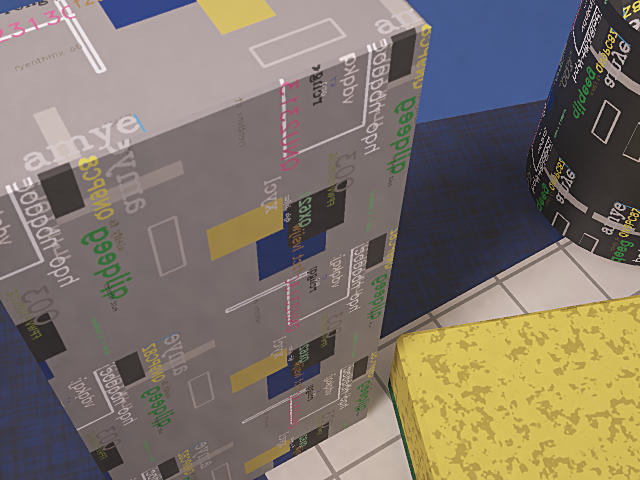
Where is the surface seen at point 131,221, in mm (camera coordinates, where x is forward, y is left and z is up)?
(145, 33, 3)

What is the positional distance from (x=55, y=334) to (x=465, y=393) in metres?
0.146

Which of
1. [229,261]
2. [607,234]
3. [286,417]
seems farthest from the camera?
[607,234]

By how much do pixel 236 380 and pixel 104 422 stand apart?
0.119 ft

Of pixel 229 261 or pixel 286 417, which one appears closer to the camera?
pixel 229 261

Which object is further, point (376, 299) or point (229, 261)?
point (376, 299)

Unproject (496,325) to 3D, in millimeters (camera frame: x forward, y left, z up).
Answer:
(277, -60, -29)

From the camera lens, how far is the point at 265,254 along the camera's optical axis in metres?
0.176

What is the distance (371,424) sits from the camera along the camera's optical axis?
29.4 centimetres

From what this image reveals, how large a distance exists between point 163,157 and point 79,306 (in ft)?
0.124

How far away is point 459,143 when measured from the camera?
14.64 inches

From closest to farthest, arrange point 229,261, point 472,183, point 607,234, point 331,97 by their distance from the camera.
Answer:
point 331,97 → point 229,261 → point 607,234 → point 472,183

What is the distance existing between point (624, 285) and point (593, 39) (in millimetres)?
106

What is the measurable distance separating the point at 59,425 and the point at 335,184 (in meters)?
0.173

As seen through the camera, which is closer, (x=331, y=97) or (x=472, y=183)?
(x=331, y=97)

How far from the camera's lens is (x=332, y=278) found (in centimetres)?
20.1

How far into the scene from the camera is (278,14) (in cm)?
14.8

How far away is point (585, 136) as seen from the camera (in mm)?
296

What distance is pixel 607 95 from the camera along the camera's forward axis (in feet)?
0.910

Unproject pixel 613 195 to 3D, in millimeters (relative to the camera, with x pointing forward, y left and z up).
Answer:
(303, -108, 16)

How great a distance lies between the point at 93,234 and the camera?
5.59 inches

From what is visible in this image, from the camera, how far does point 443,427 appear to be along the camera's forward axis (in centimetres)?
25.6

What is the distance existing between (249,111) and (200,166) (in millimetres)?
13
